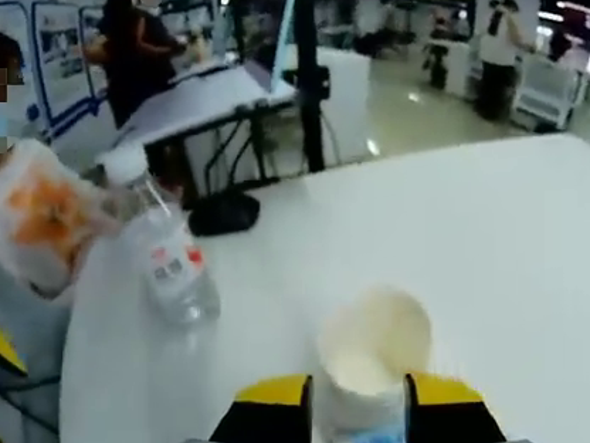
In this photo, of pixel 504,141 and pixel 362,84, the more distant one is pixel 362,84.
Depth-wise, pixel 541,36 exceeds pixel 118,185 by 5.6 feet.
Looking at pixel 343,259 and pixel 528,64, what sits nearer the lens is pixel 343,259.
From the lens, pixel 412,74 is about 12.6 feet away.
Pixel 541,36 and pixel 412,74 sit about 6.9 feet from each other.
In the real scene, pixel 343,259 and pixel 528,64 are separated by 8.7 feet, point to point.
